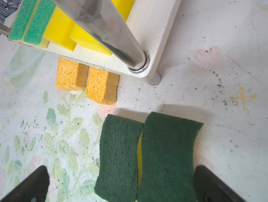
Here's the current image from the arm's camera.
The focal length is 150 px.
How far away is the shiny metal post at [87, 4] from the hand's fingertips, in cm? No need to be exact. Format: JSON
=> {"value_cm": 11}
